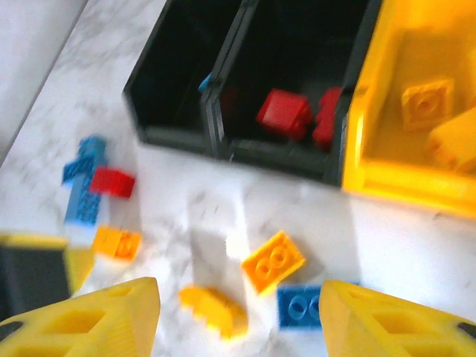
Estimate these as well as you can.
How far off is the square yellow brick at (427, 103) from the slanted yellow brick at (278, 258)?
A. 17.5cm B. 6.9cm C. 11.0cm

A. 17.5cm

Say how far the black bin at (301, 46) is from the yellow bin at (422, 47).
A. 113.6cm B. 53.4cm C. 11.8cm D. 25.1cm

C. 11.8cm

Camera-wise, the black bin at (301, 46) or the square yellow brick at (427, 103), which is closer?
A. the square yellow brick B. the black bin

A. the square yellow brick

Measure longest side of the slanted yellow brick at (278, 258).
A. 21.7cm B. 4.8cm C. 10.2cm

B. 4.8cm

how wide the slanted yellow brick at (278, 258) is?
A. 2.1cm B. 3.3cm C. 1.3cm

B. 3.3cm

